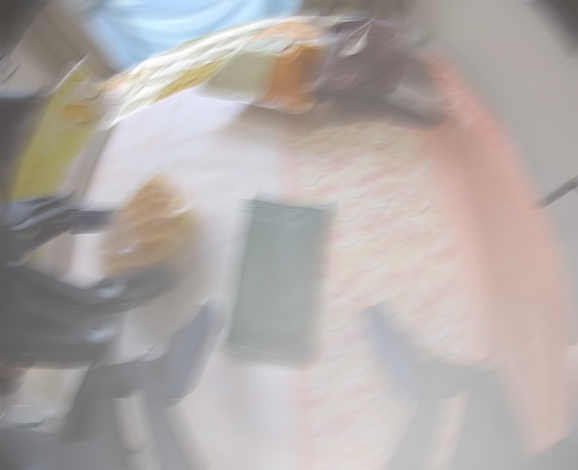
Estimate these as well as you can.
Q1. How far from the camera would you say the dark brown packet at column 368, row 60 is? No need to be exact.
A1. 124 mm

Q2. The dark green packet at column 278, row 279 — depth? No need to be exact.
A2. 125 mm

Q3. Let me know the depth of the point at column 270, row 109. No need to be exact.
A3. 185 mm

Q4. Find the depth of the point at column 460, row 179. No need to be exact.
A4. 127 mm

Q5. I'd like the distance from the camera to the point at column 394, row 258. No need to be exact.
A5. 123 mm

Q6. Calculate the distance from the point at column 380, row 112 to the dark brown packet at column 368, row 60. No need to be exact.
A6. 52 mm

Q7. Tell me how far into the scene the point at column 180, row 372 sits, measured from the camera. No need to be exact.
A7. 62 mm

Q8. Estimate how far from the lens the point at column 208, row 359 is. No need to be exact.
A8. 117 mm

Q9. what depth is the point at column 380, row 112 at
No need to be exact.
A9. 167 mm

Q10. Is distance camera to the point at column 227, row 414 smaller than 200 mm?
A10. yes

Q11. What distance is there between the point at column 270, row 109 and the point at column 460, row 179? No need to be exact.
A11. 168 mm

